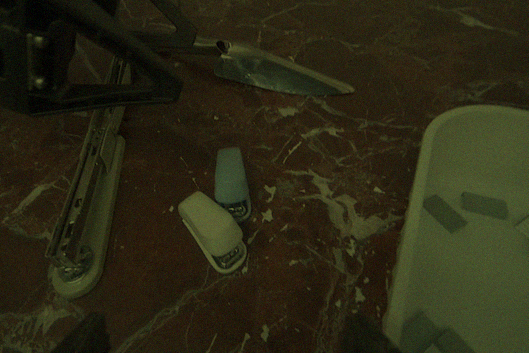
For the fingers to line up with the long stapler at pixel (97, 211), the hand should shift 10.4 centimetres to the left.
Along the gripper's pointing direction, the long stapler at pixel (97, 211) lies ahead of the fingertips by 15.0 centimetres.
